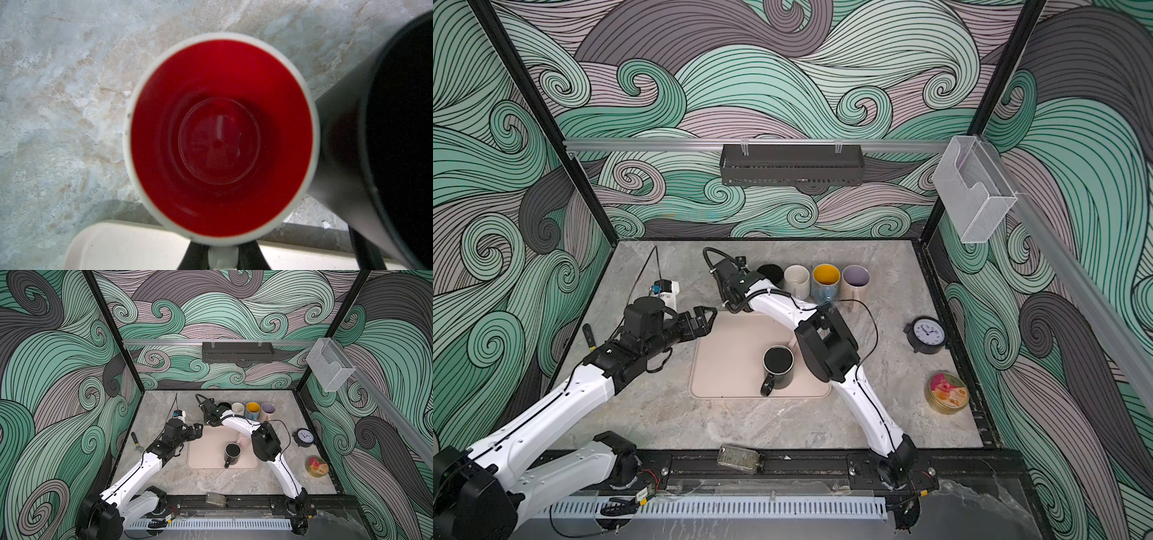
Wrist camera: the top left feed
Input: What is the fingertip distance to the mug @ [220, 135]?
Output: approximately 6.1 cm
